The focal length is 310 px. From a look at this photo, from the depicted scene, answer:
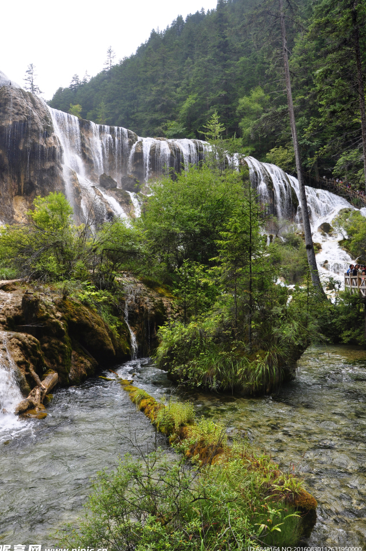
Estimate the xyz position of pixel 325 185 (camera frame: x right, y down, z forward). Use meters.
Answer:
(15.64, -9.88, 34.06)

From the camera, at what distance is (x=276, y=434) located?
205 inches

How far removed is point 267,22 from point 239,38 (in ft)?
115

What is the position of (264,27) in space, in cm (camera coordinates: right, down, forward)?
(473, -1446, 1796)

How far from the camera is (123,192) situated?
88.7 ft

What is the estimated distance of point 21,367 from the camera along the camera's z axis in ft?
20.9

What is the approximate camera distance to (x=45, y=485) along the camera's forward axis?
395 cm

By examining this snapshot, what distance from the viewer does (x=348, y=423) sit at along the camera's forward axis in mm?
5682

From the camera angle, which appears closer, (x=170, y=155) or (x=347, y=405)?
(x=347, y=405)

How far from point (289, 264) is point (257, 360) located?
48.2ft

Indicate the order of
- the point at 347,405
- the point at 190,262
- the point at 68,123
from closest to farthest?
the point at 347,405 < the point at 190,262 < the point at 68,123

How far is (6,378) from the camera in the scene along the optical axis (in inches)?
238

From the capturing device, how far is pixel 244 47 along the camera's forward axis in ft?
154

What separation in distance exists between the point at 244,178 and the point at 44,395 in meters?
25.1

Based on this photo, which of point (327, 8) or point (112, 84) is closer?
point (327, 8)

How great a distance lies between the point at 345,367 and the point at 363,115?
28.8 ft

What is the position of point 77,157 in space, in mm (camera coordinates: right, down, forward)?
(-9934, -11107, 29039)

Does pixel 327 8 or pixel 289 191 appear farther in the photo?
pixel 289 191

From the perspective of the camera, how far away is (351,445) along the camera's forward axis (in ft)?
16.0

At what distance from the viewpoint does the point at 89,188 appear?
25.8 meters

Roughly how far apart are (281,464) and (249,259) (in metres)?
4.51

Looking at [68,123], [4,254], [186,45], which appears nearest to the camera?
[4,254]

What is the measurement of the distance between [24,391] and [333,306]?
12119 mm
